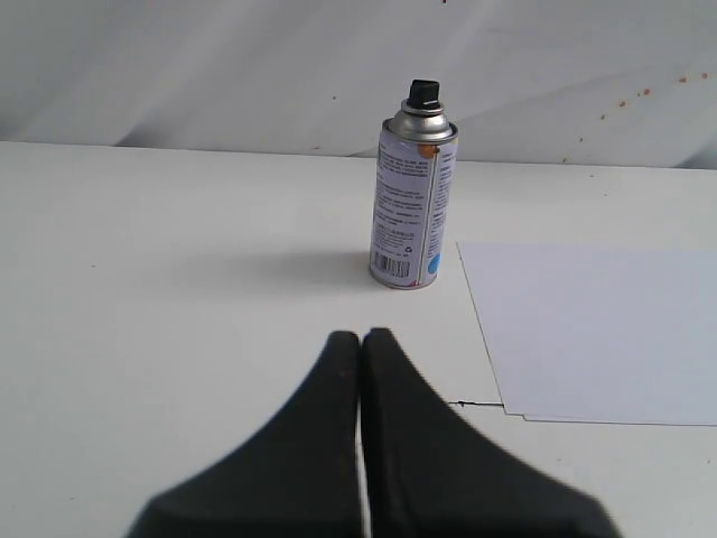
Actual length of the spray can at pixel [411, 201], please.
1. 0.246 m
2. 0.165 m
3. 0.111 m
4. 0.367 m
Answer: 2
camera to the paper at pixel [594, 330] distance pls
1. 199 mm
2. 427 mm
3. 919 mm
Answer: 2
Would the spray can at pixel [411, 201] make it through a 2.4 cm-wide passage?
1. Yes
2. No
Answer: 2
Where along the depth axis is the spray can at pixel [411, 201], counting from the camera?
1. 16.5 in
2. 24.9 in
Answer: 1
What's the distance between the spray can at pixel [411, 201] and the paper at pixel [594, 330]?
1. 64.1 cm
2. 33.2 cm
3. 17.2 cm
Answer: 3
